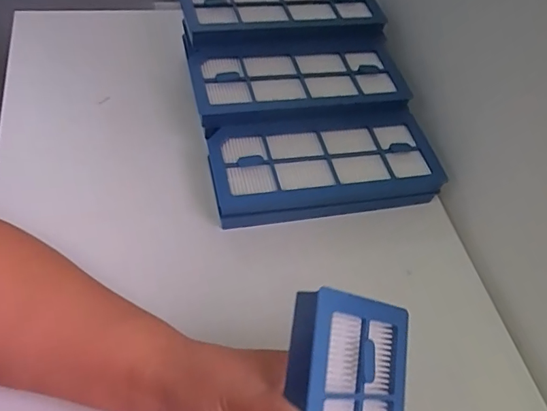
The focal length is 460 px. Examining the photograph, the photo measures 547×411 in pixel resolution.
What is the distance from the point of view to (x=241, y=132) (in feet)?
1.363

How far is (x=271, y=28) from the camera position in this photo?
0.443 metres

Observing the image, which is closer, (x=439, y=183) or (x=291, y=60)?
(x=439, y=183)

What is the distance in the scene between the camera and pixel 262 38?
0.443 meters

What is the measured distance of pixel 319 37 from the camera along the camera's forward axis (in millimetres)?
458

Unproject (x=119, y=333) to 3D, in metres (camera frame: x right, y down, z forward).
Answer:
(-0.088, 0.073, 0.261)

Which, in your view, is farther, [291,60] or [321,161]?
[291,60]

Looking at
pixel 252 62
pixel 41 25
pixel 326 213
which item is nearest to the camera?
pixel 326 213

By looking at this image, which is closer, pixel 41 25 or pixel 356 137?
pixel 356 137

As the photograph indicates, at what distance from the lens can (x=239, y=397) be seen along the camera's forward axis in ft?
0.742

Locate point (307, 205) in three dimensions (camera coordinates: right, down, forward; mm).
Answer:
(29, 0, 391)

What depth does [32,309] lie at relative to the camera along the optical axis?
0.263m

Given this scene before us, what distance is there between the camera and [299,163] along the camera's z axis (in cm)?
40.6

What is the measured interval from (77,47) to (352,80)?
291 millimetres

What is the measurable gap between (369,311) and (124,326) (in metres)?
0.139

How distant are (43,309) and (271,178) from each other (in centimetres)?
21.0

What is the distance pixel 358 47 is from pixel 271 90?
0.110 meters

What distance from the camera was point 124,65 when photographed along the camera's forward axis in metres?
0.508

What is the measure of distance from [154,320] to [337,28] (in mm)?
337

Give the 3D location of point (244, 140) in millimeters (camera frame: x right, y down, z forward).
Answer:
(-26, -58, 412)

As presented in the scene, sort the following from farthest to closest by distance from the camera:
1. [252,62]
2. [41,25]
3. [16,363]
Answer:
[41,25], [252,62], [16,363]

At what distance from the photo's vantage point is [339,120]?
0.433 meters

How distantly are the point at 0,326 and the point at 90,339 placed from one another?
51 millimetres
